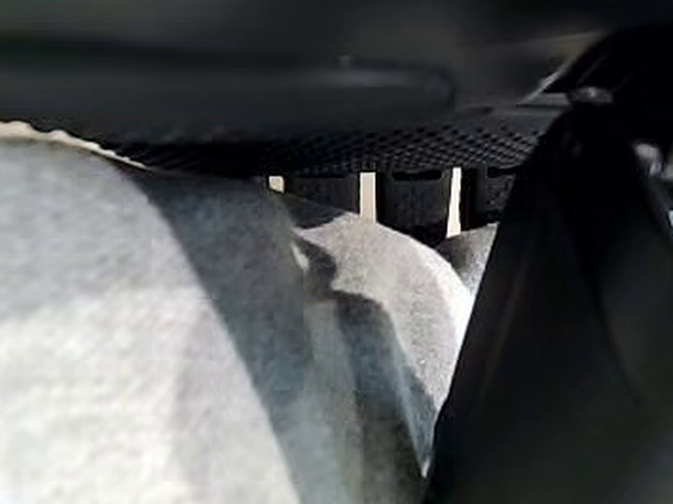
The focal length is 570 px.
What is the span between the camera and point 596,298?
60 millimetres

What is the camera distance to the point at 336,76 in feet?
0.21

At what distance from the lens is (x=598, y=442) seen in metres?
0.06

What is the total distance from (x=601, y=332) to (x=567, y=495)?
0.069 feet

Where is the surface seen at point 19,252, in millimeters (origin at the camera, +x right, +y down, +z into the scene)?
(-32, 0, 60)

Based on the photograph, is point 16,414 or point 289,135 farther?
point 289,135

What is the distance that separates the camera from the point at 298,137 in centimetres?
8.1

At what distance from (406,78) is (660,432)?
46 mm

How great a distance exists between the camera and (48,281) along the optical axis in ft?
0.20

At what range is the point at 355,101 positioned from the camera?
6.9 cm

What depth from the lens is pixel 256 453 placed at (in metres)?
0.07

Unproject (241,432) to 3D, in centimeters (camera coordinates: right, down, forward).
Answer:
(-1.1, 2.1, 6.8)

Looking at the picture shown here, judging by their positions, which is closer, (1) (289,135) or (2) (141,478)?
(2) (141,478)

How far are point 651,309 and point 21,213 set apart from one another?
2.57 inches

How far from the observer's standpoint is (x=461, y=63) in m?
0.06

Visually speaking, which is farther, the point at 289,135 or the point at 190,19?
the point at 289,135

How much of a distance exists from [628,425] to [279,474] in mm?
40

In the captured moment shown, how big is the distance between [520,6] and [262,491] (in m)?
0.06

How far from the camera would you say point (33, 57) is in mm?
63

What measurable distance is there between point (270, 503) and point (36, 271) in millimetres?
37

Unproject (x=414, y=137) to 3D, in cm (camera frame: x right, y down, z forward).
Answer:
(1.2, -1.8, 8.8)
